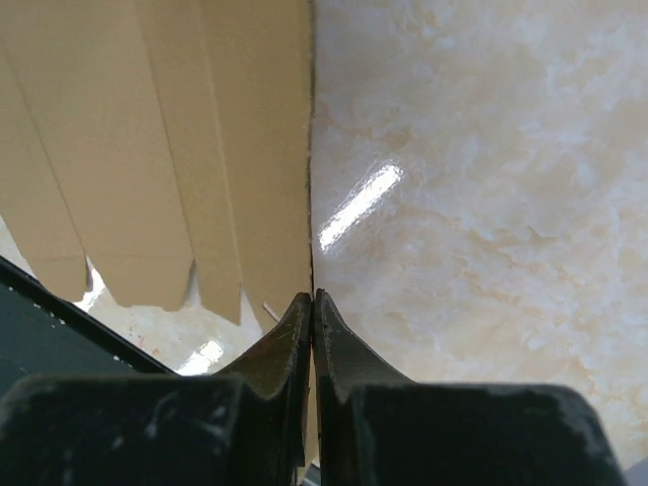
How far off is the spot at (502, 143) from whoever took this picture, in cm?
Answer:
Looks like 28.1 cm.
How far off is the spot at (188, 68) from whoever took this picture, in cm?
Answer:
Looks like 25.4 cm.
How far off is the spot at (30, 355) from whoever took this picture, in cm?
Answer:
Looks like 34.0 cm.
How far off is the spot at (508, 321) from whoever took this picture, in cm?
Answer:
Looks like 34.0 cm.
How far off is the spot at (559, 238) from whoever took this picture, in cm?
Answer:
Looks like 31.1 cm.
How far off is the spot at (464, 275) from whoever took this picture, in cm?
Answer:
Looks like 32.2 cm.
